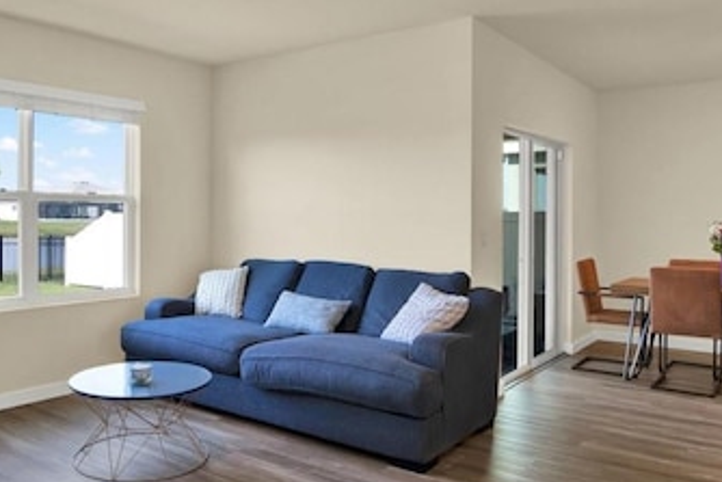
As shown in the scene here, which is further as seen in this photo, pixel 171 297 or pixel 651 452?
pixel 171 297

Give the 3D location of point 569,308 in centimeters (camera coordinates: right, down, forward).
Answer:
(189, 60, 659)

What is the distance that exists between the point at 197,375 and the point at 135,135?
2374 millimetres

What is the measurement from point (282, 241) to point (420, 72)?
1693 millimetres

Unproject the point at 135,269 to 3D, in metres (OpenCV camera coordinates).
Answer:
(-1.77, 0.22, 5.10)

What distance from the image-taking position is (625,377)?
220 inches

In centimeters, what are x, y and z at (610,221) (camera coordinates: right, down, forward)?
(250, -22, 729)

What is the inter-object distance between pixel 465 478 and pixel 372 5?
272 cm

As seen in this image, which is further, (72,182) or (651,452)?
(72,182)

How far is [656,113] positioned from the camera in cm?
700

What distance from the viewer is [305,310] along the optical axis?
4491 mm

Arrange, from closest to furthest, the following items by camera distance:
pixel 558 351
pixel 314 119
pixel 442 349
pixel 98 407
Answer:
pixel 442 349, pixel 98 407, pixel 314 119, pixel 558 351

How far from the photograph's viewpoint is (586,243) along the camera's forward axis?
6.94m

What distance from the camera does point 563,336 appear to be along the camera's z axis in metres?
6.57

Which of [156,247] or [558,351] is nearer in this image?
[156,247]

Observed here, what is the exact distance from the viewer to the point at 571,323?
21.8 feet

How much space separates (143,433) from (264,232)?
2030 mm

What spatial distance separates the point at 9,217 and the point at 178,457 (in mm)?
2078

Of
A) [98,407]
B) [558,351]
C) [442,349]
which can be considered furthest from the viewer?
[558,351]

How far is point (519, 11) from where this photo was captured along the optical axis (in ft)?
14.2

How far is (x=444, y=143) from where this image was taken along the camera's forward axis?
14.8 ft

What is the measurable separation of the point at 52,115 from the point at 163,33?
98 cm

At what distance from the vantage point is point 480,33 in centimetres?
451
